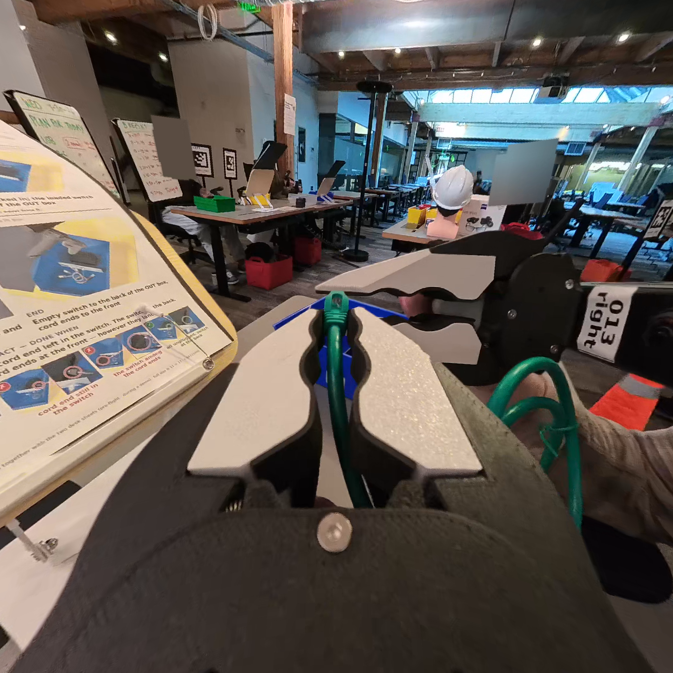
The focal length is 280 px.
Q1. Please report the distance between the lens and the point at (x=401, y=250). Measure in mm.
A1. About 1920mm

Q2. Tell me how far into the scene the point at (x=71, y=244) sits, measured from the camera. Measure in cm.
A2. About 28.1cm

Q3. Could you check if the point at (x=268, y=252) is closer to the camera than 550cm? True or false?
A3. True

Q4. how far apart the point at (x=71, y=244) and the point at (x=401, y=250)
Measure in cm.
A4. About 185.2cm

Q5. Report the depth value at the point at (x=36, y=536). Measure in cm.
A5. About 30.7cm

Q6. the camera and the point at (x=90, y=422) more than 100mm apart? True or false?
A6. True

